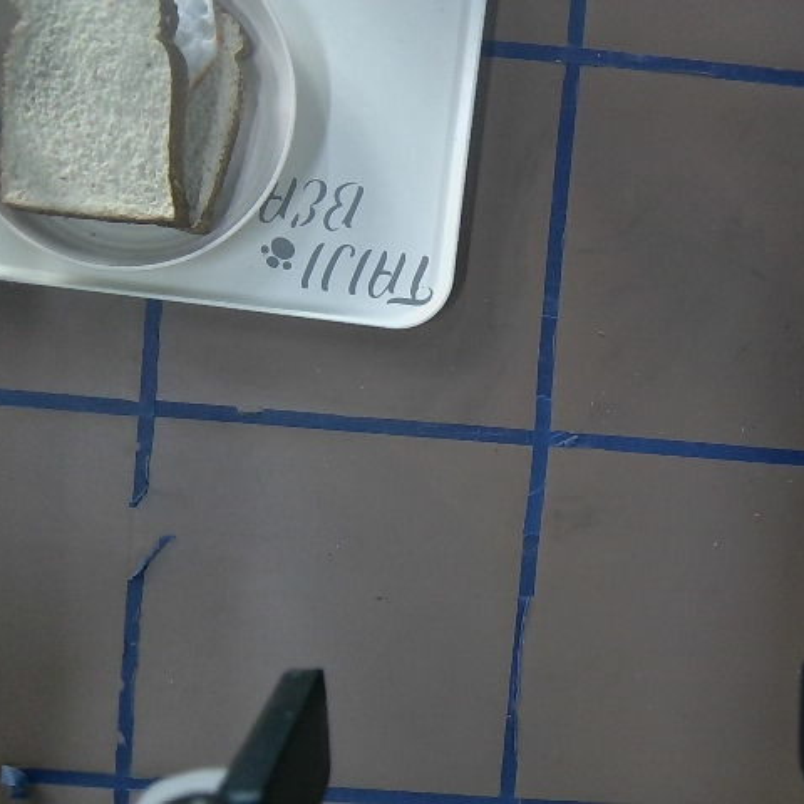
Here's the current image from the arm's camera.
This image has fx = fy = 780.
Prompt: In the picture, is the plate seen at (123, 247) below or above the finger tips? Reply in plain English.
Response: In the picture, the plate seen at (123, 247) is above the finger tips.

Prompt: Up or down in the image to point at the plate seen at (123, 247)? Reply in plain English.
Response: Going by the hand-eye camera, the hand must shift toward the plate seen at (123, 247) up.

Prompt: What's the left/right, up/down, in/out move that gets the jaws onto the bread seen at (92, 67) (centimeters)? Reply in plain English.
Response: In the end effector's own frame, reaching the bread seen at (92, 67) takes a move of 24 cm to the left, 21 cm up and 30 cm forward.

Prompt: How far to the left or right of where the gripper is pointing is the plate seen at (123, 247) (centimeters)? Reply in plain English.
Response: The off-center distance of the plate seen at (123, 247) from the gripper centerline is 24 cm to the left.

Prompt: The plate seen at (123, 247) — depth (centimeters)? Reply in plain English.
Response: Measured from the camera, the plate seen at (123, 247) is 47 cm away.

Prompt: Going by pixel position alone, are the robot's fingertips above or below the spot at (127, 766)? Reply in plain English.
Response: The robot's fingertips appear above the spot at (127, 766) in the picture.

